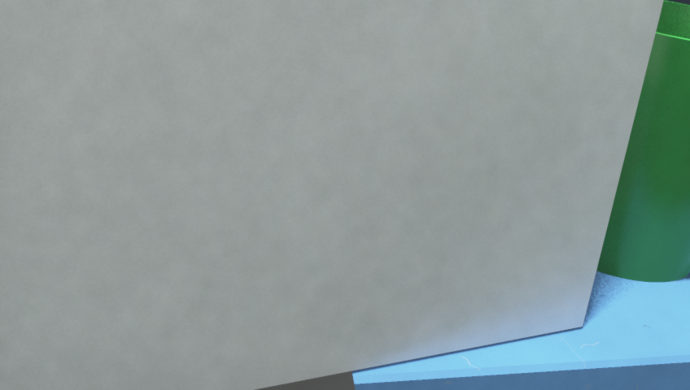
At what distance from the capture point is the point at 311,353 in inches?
14.65

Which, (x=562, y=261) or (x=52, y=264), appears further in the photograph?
(x=562, y=261)

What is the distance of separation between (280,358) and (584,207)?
128mm

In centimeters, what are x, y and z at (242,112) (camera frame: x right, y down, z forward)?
(-2.8, -2.3, 32.3)

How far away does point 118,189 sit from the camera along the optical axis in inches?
12.24

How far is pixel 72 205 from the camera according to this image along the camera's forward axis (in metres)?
0.30

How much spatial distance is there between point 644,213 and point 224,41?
236 mm

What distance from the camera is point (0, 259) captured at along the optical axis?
30.0 cm

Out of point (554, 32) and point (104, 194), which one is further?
point (554, 32)

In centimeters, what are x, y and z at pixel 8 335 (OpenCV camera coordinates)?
(-8.9, 3.7, 31.0)

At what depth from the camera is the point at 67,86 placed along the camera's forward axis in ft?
0.96

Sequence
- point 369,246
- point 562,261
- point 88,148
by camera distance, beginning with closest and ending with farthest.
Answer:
point 88,148
point 369,246
point 562,261

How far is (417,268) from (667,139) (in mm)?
142

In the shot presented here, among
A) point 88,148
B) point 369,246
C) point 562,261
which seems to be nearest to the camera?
point 88,148

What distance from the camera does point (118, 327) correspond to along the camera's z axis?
32.8 cm

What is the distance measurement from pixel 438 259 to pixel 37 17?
163mm

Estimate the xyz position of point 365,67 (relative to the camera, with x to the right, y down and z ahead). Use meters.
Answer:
(0.006, -0.037, 0.341)

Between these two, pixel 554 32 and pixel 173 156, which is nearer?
pixel 173 156

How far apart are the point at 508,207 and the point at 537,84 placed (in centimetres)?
4.4

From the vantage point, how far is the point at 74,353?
323 millimetres

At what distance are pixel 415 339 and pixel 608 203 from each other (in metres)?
0.09

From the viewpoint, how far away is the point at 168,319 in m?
0.34

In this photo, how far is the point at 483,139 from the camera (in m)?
0.38
